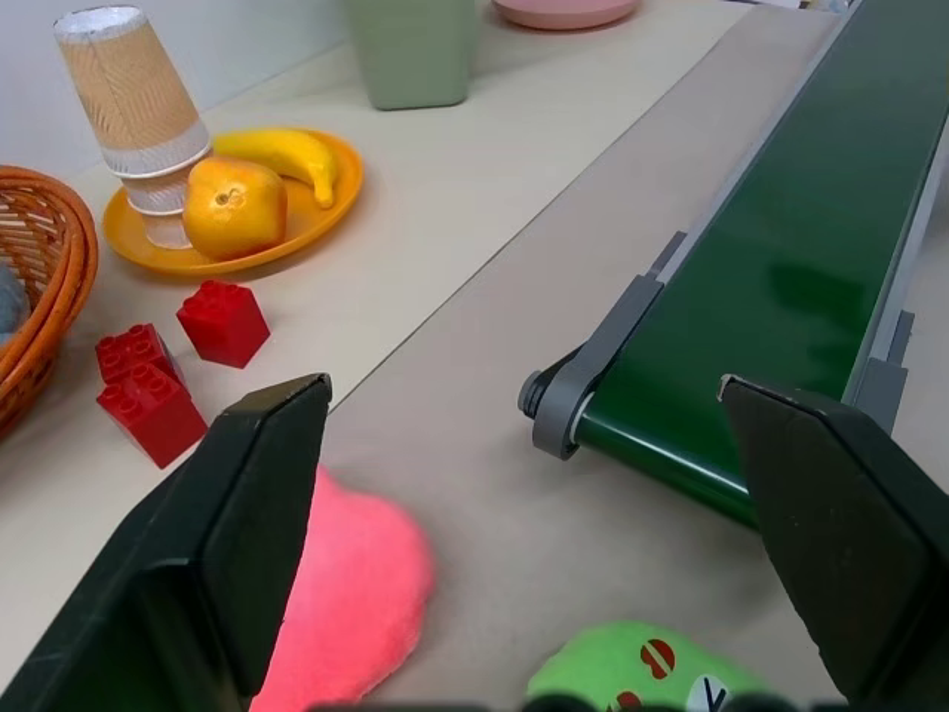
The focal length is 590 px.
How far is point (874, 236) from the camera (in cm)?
26.6
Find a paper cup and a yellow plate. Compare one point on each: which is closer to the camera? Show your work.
Paper cup: at (150, 129), depth: about 35.8 cm
Yellow plate: at (307, 223), depth: about 42.4 cm
Comparison: 35.8 < 42.4
Closer to the camera: paper cup
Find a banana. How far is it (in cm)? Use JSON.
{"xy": [291, 152], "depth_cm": 44.4}
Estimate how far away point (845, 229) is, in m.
0.271
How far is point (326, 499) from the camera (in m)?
0.221
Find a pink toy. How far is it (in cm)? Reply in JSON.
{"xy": [364, 582], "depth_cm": 20.1}
